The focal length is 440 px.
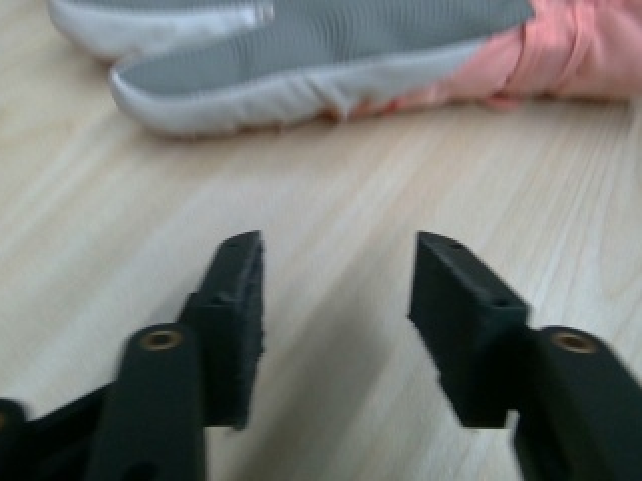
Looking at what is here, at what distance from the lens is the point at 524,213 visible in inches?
5.77

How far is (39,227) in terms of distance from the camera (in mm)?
126

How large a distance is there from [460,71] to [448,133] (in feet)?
0.070

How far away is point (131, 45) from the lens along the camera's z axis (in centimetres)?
14.2

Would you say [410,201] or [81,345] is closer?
[81,345]

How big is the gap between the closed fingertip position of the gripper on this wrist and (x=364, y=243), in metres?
0.025

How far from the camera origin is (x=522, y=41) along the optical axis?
0.467 ft

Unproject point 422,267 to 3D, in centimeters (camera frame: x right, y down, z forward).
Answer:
(2.2, 0.6, 9.6)

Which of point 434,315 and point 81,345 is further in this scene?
point 81,345

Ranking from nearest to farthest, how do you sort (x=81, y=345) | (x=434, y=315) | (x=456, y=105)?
(x=434, y=315)
(x=81, y=345)
(x=456, y=105)

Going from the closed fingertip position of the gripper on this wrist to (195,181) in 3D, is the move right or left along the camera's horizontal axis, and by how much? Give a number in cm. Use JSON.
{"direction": "left", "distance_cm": 4.5}

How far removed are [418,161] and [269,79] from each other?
0.186ft

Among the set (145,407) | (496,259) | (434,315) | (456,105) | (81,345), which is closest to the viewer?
(145,407)

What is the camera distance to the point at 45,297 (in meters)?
0.118

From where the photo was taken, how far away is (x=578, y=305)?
136mm

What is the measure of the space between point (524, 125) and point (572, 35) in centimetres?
3.1

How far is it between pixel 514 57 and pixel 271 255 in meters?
0.102

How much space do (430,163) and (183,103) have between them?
0.082 metres

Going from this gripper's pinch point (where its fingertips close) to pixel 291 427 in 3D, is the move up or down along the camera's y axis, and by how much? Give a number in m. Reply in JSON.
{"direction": "down", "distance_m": 0.041}

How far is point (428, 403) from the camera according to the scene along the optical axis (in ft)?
0.392

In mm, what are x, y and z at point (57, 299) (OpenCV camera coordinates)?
(-74, 17, 119)

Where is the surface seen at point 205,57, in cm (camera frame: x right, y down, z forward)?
(-3.5, -5.5, 13.0)

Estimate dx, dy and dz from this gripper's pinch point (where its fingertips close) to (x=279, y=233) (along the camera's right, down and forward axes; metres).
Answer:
(-0.017, -0.010, 0.020)

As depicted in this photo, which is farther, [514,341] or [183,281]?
[183,281]

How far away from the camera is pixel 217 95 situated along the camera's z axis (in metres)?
0.128

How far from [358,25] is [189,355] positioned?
115 mm

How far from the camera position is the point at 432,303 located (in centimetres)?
9.1
